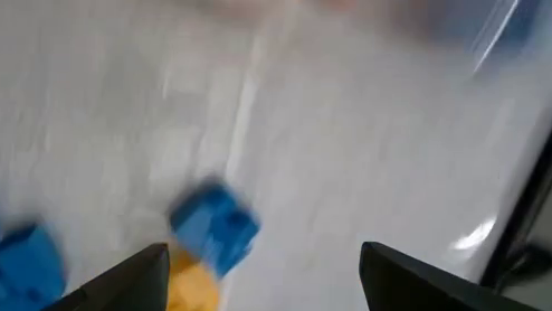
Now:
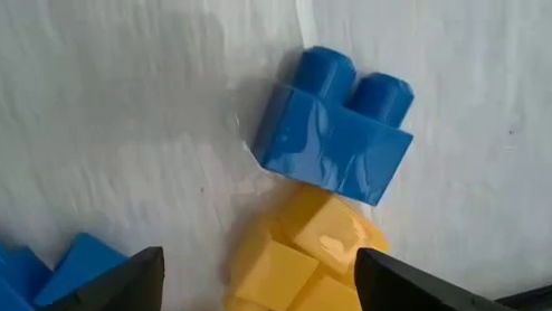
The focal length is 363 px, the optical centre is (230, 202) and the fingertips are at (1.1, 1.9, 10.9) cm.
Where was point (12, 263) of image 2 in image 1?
out of view
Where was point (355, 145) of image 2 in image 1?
[224, 242]
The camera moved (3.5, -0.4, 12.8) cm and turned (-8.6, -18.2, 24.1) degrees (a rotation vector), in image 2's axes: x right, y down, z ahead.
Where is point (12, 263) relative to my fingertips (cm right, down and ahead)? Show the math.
Same point in image 1: out of view, so can't triangulate
Estimated depth ≈ 18.8 cm
Right of the camera = (x − centre x) × depth / focal length = (12 − 230) × 18.8 / 363 = -11.3 cm
Down from the camera = (y − centre y) × depth / focal length = (263 − 202) × 18.8 / 363 = 3.2 cm
From the fingertips = (right, down, depth) − fingertips = (-11.3, 3.2, 18.8) − (1.1, 1.9, 10.9) = (-12.4, 1.3, 7.9) cm
Between the fingers? no
